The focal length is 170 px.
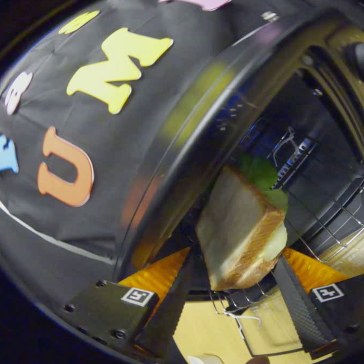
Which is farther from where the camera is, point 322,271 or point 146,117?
point 146,117

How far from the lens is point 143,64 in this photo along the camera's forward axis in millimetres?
449

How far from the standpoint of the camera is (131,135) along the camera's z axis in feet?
1.791

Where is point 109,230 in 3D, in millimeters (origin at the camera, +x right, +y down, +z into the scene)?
(-321, 227, 662)

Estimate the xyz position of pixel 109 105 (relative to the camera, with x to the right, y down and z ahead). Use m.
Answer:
(-0.272, -0.290, 0.503)

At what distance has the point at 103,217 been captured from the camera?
0.641m

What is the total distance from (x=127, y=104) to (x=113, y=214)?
1.493ft

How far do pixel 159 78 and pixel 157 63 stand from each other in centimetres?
7.3

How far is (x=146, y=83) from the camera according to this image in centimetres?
48.0

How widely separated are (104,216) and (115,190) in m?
0.143

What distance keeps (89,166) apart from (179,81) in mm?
451

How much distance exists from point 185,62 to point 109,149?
1.377 ft

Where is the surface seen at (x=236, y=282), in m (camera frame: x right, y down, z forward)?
(0.036, 0.093, 0.110)

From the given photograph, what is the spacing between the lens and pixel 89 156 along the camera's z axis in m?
0.560

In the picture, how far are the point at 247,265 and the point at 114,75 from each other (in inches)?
26.77

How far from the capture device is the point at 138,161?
579mm

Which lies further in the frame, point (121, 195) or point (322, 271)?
point (121, 195)

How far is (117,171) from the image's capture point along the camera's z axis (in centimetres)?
58.7

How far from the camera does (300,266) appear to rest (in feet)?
0.260

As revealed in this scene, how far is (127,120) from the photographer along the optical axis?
1.730ft
